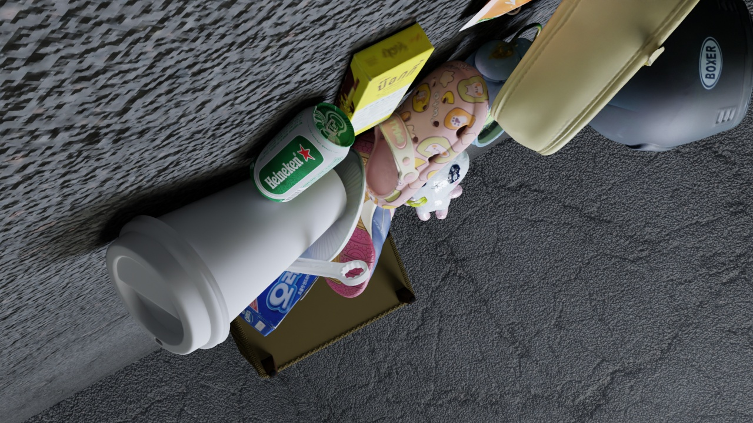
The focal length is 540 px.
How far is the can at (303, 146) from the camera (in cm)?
47.1
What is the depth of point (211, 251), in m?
0.461
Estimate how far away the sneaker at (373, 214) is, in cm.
73.2
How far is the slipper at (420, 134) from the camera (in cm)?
57.9
